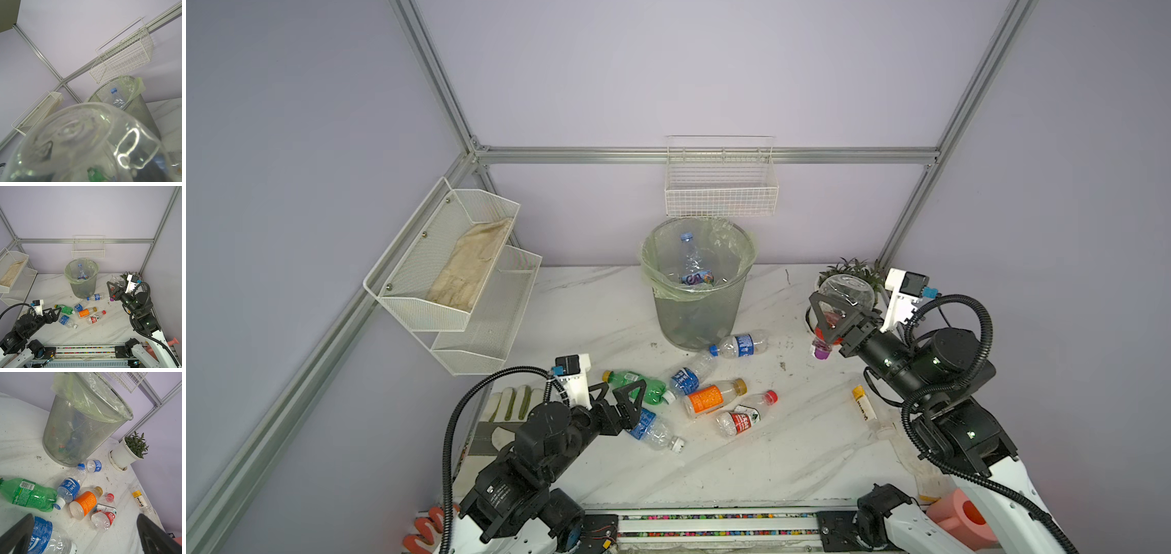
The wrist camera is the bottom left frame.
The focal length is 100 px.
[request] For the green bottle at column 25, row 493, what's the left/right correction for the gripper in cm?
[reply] left: 14.4
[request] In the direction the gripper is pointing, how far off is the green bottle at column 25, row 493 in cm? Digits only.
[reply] 12.9
